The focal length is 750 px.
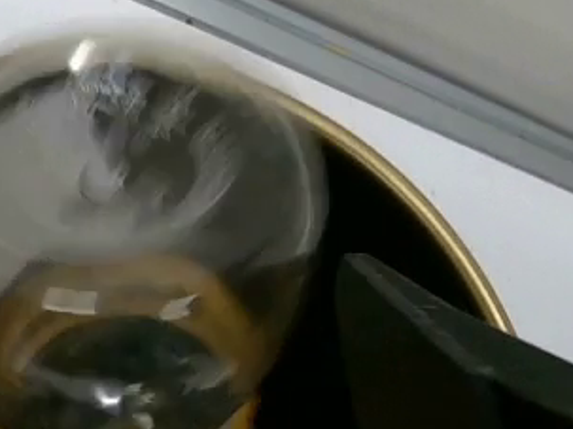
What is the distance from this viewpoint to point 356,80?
53.5 cm

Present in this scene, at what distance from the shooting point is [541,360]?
9.7cm

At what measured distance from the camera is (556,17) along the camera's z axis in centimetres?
48.4

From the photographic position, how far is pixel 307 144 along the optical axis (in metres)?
0.200

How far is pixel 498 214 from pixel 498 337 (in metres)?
0.462

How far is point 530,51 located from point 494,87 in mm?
51

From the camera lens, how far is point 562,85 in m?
0.548

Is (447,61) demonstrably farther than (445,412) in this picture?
Yes

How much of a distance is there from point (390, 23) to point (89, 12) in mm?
208

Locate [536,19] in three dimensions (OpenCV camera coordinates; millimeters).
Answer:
(155, -123, 491)

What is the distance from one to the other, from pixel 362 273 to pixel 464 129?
0.442 meters

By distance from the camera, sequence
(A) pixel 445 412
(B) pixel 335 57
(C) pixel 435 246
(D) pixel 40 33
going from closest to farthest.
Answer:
(A) pixel 445 412 → (C) pixel 435 246 → (D) pixel 40 33 → (B) pixel 335 57

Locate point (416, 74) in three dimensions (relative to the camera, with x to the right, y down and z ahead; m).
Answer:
(0.093, -0.102, 0.556)

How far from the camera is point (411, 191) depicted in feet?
0.690

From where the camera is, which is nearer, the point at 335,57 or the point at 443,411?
the point at 443,411

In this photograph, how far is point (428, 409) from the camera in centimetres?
10.3

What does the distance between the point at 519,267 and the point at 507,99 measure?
126mm

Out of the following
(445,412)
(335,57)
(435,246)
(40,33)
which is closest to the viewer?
(445,412)

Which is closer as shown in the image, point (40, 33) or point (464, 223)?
point (40, 33)

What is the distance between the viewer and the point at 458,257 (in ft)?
0.689

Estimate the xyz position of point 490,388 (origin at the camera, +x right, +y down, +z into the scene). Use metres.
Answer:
(0.022, 0.019, 0.085)

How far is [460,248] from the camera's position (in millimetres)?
211

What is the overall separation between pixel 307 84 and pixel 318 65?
1.8 centimetres
